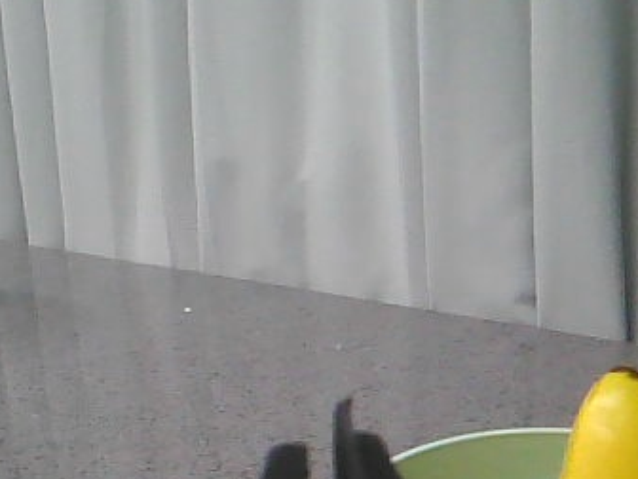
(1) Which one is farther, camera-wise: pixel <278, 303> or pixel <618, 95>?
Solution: Pixel <278, 303>.
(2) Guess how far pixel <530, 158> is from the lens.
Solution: 85.0 cm.
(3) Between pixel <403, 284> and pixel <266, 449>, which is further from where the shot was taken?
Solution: Pixel <403, 284>.
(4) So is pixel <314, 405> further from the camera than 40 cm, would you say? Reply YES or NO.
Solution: YES.
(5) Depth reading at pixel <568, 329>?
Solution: 86.4 cm.
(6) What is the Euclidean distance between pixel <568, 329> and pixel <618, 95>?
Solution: 21.5 cm.
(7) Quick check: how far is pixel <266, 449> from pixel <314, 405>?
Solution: 8.0 cm.
